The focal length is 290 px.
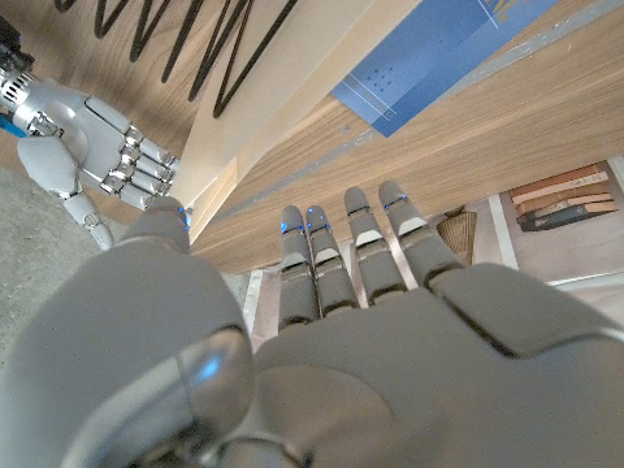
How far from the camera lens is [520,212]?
54.3cm

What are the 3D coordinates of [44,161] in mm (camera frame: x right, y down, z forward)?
(-270, -67, 282)

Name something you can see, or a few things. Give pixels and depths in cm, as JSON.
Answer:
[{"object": "file", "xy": [416, 74], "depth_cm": 37.6}]

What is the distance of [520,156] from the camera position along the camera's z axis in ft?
1.650

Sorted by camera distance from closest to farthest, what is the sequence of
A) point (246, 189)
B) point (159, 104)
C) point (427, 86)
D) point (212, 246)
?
point (427, 86), point (159, 104), point (246, 189), point (212, 246)

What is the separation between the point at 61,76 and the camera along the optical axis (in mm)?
424

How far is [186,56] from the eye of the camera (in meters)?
0.391

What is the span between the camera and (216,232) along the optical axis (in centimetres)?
76.3

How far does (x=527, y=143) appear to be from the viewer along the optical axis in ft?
1.575

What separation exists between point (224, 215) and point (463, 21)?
558 millimetres

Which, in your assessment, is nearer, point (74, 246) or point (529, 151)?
point (529, 151)

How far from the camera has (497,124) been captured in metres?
0.456

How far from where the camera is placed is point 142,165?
1.144 feet

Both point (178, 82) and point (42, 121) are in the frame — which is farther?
point (178, 82)

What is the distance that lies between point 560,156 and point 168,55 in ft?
2.045

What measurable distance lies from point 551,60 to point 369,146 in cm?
24.3

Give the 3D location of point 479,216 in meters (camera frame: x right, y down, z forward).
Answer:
(0.328, -0.031, 0.588)

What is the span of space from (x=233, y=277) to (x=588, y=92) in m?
0.934
